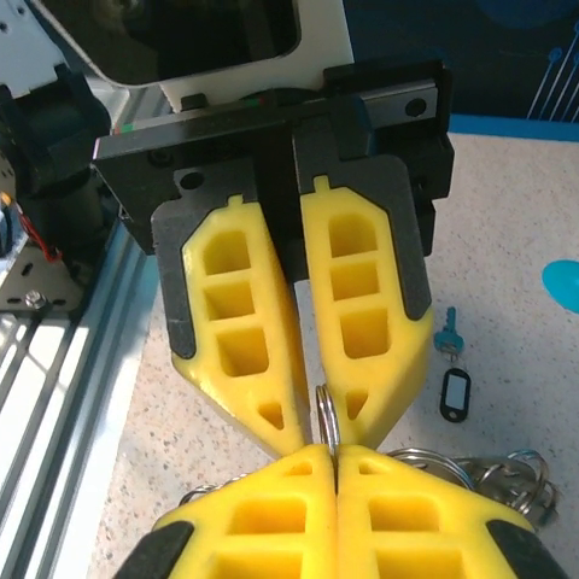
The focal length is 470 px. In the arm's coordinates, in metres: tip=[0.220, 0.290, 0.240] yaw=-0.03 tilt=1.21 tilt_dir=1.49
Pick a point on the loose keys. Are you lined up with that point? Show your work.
Loose keys: pixel (456, 396)
Where the gripper would land, going straight down: below the image
Error right in the image ≈ 0.126 m
Error up in the image ≈ 0.157 m
Image right, in the arm's axes = (cos(yaw), sin(yaw)) = (cos(-0.03), sin(-0.03)) = (1.000, -0.030)
Image up, in the arm's axes = (-sin(yaw), cos(yaw)) = (0.030, 1.000)
Move = error right × image right + error up × image up = 0.126 × (1.000, -0.030) + 0.157 × (0.030, 1.000) = (0.131, 0.153) m
New position = tip + move = (0.220, 0.290) + (0.131, 0.153) = (0.351, 0.443) m
Length of the move = √(0.131² + 0.153²) = 0.201 m
Lined up (within 0.02 m)? 0.201 ≥ 0.02, so no
